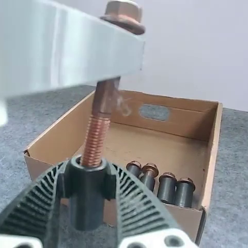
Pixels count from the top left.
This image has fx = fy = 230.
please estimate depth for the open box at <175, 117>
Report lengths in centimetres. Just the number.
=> 35.1
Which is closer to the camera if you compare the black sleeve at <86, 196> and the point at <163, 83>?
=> black sleeve at <86, 196>
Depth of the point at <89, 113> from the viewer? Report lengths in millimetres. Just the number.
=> 348
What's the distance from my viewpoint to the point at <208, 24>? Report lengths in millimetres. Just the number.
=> 389
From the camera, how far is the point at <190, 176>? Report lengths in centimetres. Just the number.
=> 29.2
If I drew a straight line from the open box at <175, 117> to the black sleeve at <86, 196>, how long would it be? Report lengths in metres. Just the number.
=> 0.262
